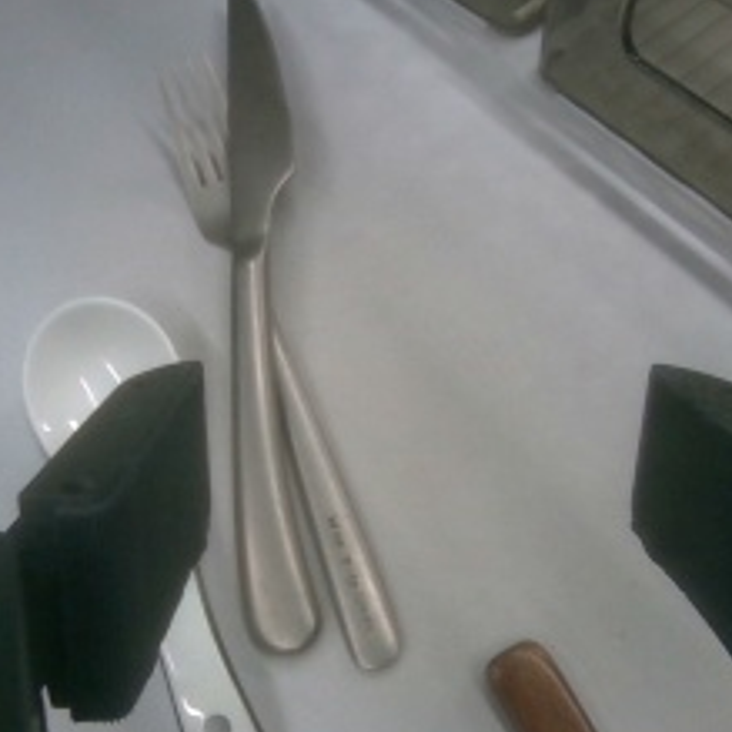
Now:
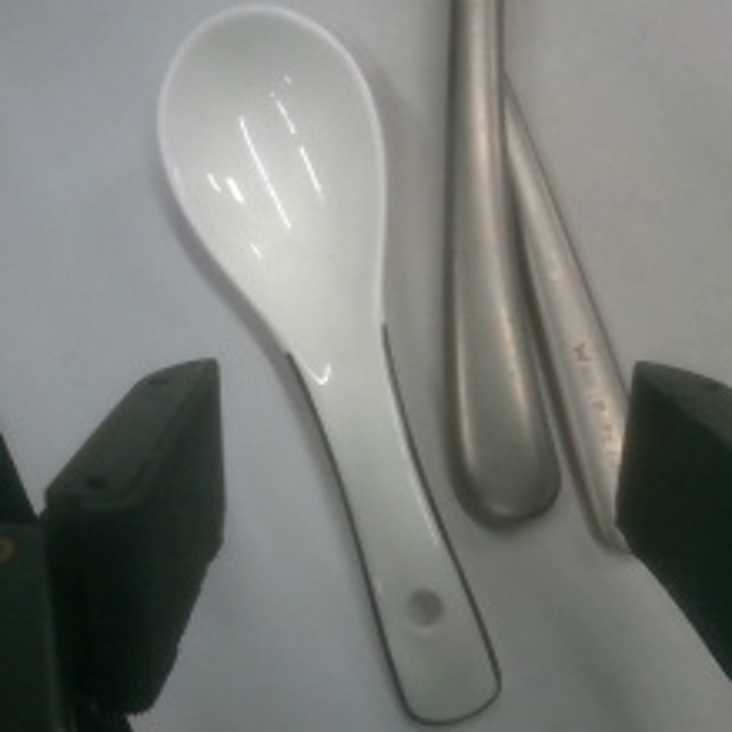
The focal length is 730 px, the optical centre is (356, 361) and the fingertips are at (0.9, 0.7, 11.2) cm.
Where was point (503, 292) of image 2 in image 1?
[275, 479]
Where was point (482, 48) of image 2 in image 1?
[256, 289]
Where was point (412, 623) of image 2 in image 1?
out of view
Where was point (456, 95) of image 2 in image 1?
[237, 324]
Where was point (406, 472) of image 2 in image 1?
[202, 626]
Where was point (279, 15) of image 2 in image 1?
[110, 303]
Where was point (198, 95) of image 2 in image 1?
[52, 361]
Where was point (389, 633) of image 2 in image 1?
out of view
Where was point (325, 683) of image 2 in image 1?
out of view
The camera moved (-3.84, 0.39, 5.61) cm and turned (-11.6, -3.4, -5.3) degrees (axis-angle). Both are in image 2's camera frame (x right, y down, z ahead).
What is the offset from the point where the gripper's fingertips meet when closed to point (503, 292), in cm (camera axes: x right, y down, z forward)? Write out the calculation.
Same point in image 1: (275, 479)
Lens distortion: small
Without the rotation = (275, 479) rotated by (11.6, 3.4, 5.3) degrees = (316, 324)
Parallax in x = 316 - 503 = -187 px
Pixels from centre = 316 - 356 = -40 px
Depth = (focal length · move right - pixels from centre · move ahead) / parallax = (730 · (-3.84) - (-40) · 5.61) / (-187) = (-2803.2 - (-224.4)) / (-187) = -2578.8 / (-187) = 13.8 cm
Right of the camera = (x - centre x) · depth / focal length = (503 - 356) · 13.8 / 730 = 2.8 cm
Down from the camera = (y - centre y) · depth / focal length = (292 - 361) · 13.8 / 730 = -1.3 cm
Offset = (right, down, depth) - fingertips = (2.8, -1.3, 13.8) - (0.9, 0.7, 11.2) = (1.9, -2.0, 2.6) cm
Between the fingers? no
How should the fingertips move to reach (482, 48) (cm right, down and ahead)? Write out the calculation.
Same point in image 1: (256, 289)
Lens distortion: small
Without the rotation = (256, 289) rotated by (11.6, 3.4, 5.3) degrees = (311, 128)
Parallax in x = 311 - 482 = -171 px
Pixels from centre = 311 - 356 = -45 px
Depth = (focal length · move right - pixels from centre · move ahead) / parallax = (730 · (-3.84) - (-45) · 5.61) / (-171) = (-2803.2 - (-252.45)) / (-171) = -2550.75 / (-171) = 14.9 cm
Right of the camera = (x - centre x) · depth / focal length = (482 - 356) · 14.9 / 730 = 2.6 cm
Down from the camera = (y - centre y) · depth / focal length = (48 - 361) · 14.9 / 730 = -6.4 cm
Offset = (right, down, depth) - fingertips = (2.6, -6.4, 14.9) - (0.9, 0.7, 11.2) = (1.7, -7.1, 3.7) cm
Between the fingers? no
